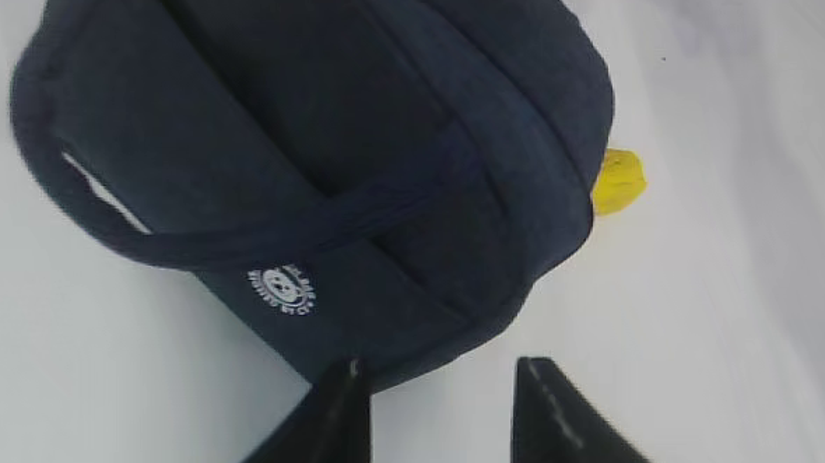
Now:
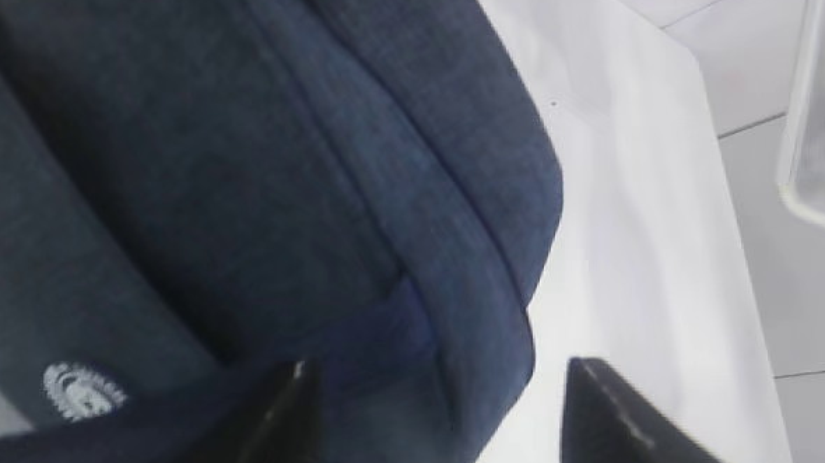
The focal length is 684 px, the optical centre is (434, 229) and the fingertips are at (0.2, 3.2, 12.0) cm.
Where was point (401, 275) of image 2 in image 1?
[451, 118]
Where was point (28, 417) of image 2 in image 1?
[245, 321]
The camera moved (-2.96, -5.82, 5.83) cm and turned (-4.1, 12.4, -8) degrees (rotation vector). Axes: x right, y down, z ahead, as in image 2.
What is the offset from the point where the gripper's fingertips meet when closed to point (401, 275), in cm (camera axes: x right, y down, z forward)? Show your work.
In image 1: (451, 118)
Lens distortion: small
With the camera's turn undone = (451, 118) rotated by (4.1, -12.4, 8) degrees = (320, 58)
Disparity in y = 58 - 275 = -217 px
Pixels from centre = 58 - 229 = -171 px
Depth = (focal length * move down - pixels from centre * move ahead) / disparity = (684 * (-5.82) - (-171) * 5.83) / (-217) = (-3980.88 - (-996.93)) / (-217) = -2983.95 / (-217) = 13.8 cm
Right of the camera = (x - centre x) * depth / focal length = (401 - 434) * 13.8 / 684 = -0.7 cm
Down from the camera = (y - centre y) * depth / focal length = (275 - 229) * 13.8 / 684 = 0.9 cm
Offset = (right, down, depth) - fingertips = (-0.7, 0.9, 13.8) - (0.2, 3.2, 12.0) = (-0.9, -2.3, 1.8) cm
Would closing now pinch that exact spot? no
